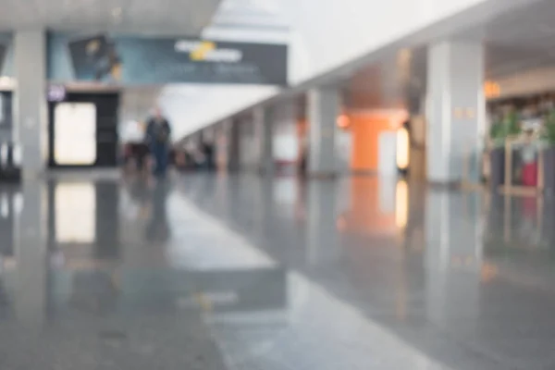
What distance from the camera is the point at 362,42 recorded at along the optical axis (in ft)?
72.3

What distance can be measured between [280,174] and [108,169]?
11.4m

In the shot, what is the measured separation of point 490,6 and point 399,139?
85.4 ft

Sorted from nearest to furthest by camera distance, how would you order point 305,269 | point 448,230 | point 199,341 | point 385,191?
point 199,341 < point 305,269 < point 448,230 < point 385,191

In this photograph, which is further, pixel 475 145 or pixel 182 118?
pixel 182 118

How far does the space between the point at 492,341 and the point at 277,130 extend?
64.1 metres

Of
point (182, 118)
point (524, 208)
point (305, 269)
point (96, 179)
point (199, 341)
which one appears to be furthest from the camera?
point (182, 118)

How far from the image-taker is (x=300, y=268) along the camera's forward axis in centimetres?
556

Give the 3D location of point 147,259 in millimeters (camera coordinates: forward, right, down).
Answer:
(5965, -1011, 579)

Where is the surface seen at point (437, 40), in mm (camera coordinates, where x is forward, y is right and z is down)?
(20734, 4341, -3915)

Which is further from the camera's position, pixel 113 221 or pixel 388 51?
pixel 388 51

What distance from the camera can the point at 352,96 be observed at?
38281mm

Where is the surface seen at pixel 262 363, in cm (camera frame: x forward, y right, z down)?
(302, -6, 71)

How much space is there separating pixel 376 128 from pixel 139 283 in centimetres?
4938

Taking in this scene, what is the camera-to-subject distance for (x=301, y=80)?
2955 centimetres

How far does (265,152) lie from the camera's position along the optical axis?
4666 centimetres

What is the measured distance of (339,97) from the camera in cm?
3331

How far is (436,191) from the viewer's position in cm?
2005

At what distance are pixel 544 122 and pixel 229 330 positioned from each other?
55.2 feet

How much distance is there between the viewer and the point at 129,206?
12219 millimetres

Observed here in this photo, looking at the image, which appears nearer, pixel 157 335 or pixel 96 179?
pixel 157 335

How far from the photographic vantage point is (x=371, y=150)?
53.7m

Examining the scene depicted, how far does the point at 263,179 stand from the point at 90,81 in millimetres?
7231
